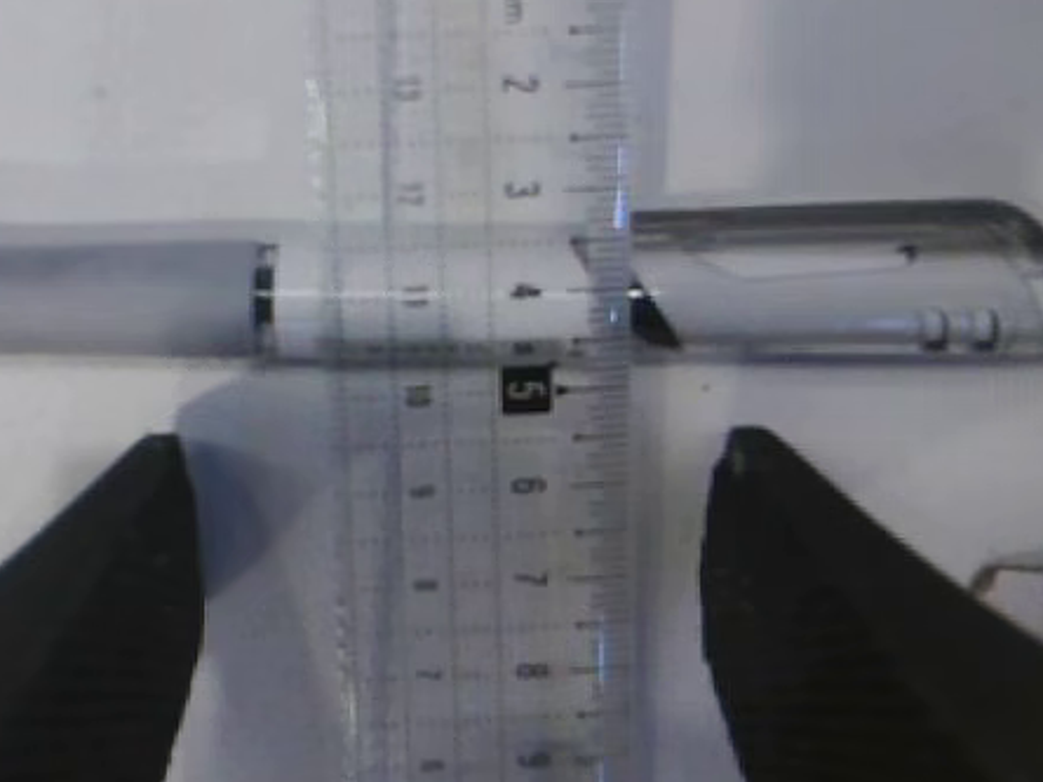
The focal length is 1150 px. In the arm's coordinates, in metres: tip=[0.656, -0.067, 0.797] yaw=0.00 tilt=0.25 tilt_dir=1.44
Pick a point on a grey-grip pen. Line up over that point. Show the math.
Grey-grip pen: at (55, 294)
Where the gripper would land: (446, 464)
Offset right in the picture ≈ -0.038 m
Offset up in the picture ≈ 0.019 m
Picture right, in the arm's axes = (cos(yaw), sin(yaw)) = (cos(0.00), sin(0.00)) = (1.000, 0.000)
Picture up, in the arm's axes = (-sin(yaw), cos(yaw)) = (0.000, 1.000)
Move = offset right × picture right + offset up × picture up = -0.038 × (1.000, 0.000) + 0.019 × (0.000, 1.000) = (-0.038, 0.019) m
Goal = tip + move = (0.656, -0.067) + (-0.038, 0.019) = (0.618, -0.048) m
Distance to move = √((-0.038)² + 0.019²) = 0.042 m
Already lined up (within 0.02 m)? 0.042 ≥ 0.02, so no
